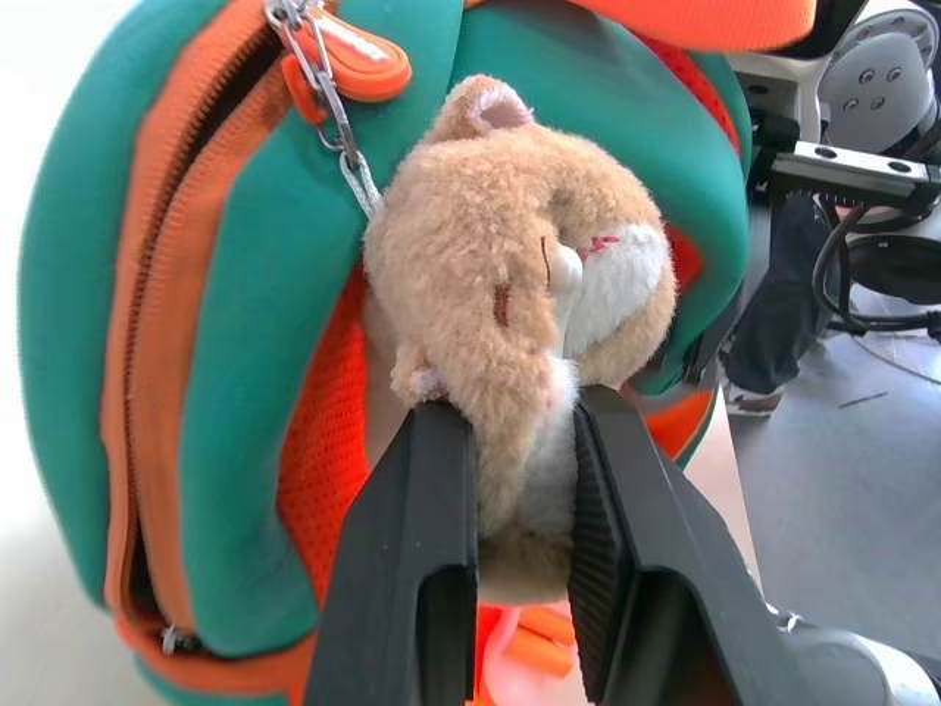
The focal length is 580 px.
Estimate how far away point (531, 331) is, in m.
0.078
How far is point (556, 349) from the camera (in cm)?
8.1
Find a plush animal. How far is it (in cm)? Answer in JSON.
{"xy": [518, 261], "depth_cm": 7.7}
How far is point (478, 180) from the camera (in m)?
0.080
